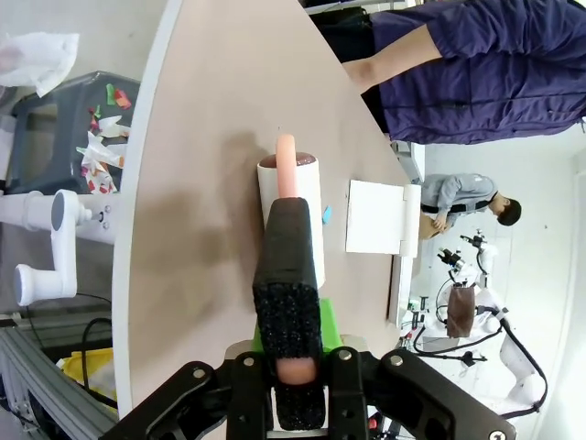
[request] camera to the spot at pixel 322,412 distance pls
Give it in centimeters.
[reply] approximately 10.8 cm
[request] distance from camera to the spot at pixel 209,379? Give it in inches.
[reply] approximately 3.7 in
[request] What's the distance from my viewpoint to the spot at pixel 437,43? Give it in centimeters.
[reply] approximately 50.0 cm
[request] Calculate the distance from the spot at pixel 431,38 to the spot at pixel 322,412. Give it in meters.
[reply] approximately 0.625 m
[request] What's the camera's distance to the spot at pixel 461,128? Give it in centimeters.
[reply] approximately 64.3 cm
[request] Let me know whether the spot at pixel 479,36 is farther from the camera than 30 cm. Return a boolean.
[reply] true
